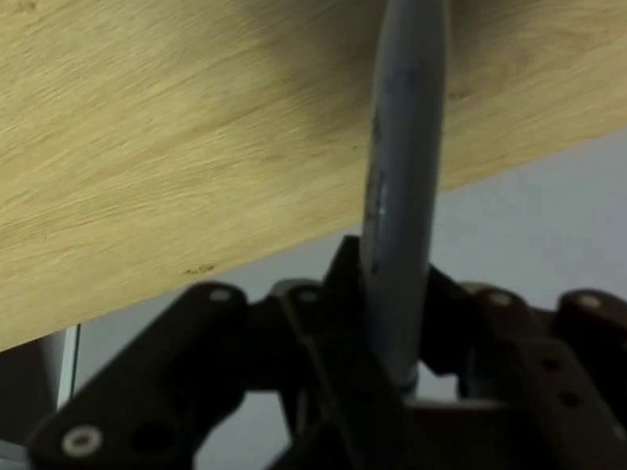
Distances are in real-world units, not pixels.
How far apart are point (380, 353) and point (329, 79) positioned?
26.3 centimetres

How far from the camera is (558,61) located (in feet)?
1.175

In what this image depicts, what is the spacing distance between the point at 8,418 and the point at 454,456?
3.004ft

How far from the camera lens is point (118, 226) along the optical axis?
418 millimetres

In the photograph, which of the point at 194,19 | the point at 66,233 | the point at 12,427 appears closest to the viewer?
the point at 194,19

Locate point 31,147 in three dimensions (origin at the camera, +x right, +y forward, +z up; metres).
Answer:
(-0.174, 0.344, 0.054)

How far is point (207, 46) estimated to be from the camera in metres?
0.308

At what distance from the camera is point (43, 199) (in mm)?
382

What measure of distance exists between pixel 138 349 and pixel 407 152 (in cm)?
6.4

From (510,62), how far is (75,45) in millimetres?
246

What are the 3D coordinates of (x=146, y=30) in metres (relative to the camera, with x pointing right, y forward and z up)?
(-0.087, 0.294, 0.106)

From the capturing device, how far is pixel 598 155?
569 mm

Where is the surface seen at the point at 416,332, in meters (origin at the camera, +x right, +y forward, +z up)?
(0.022, 0.132, -0.021)

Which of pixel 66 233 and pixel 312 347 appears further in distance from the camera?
pixel 66 233

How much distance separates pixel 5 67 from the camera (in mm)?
296

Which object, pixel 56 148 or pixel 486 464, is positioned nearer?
pixel 486 464

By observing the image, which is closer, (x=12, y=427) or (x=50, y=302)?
(x=50, y=302)

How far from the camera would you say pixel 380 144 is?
12.1 cm

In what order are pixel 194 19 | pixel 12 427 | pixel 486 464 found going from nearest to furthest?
pixel 486 464
pixel 194 19
pixel 12 427

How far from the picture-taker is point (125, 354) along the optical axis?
4.09 inches

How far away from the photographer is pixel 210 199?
41.0cm

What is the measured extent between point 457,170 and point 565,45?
0.347ft

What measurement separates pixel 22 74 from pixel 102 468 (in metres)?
0.283
